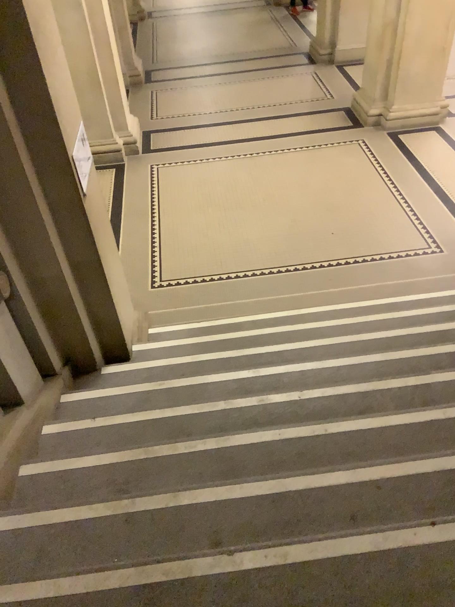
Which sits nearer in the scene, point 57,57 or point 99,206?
point 57,57

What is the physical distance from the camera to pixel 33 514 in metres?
1.88

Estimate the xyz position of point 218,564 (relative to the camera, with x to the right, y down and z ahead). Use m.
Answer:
(-0.03, 0.84, 1.57)

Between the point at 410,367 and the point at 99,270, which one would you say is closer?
the point at 410,367

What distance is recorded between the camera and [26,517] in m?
1.86

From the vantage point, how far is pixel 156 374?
312 centimetres

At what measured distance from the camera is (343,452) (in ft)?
7.01

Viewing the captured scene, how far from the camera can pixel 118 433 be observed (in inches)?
96.0

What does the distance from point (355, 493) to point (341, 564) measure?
1.19 ft

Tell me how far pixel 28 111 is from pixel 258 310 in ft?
7.96

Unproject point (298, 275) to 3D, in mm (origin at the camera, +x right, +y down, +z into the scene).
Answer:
(659, -201, 4578)

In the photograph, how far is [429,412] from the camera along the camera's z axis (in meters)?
2.32

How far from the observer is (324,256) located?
4715 millimetres

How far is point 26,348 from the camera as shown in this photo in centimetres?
267

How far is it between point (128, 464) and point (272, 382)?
1.00 m

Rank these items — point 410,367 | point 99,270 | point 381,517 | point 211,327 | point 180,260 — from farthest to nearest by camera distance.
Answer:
point 180,260, point 211,327, point 99,270, point 410,367, point 381,517

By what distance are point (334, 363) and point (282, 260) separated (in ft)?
6.05

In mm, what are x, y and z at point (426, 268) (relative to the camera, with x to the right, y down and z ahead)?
(1781, -259, 4457)

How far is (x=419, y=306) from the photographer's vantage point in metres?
3.81

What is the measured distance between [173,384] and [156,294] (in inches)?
66.4

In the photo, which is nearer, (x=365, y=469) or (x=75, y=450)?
(x=365, y=469)

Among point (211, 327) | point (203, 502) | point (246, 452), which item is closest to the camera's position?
point (203, 502)

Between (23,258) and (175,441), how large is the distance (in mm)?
1214
